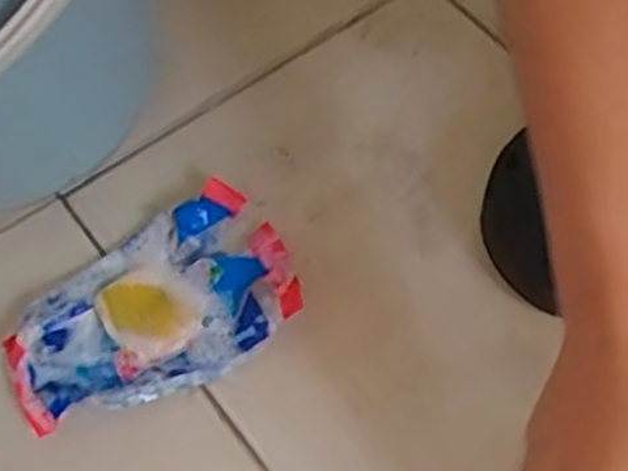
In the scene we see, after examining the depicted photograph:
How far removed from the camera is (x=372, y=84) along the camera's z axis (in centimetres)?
59.9

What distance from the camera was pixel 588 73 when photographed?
13.07 inches

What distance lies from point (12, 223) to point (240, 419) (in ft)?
0.62

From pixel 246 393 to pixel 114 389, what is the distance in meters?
0.07

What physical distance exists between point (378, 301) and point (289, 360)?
64mm

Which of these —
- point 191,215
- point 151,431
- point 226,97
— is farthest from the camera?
point 226,97

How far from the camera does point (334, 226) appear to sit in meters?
0.55

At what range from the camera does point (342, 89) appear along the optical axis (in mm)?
597

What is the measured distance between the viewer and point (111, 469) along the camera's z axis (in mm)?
476

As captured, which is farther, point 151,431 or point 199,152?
point 199,152

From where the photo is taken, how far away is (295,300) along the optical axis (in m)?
0.50

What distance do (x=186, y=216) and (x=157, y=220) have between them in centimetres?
1.7

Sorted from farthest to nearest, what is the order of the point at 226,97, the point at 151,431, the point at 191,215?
the point at 226,97 > the point at 191,215 > the point at 151,431

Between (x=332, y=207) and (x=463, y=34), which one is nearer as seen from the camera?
(x=332, y=207)

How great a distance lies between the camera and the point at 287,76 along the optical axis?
601mm

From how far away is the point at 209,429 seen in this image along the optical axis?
485mm

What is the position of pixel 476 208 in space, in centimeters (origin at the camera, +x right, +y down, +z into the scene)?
(9.9, -1.6, 54.1)

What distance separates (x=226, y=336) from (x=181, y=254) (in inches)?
2.39

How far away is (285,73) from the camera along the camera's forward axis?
23.72 inches

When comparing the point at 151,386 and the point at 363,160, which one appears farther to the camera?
the point at 363,160

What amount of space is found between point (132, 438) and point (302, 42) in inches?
11.33

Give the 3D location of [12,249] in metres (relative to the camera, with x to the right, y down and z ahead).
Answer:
(-0.185, 0.008, 0.550)

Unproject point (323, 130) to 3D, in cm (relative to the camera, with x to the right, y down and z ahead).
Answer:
(0.6, -6.9, 58.2)
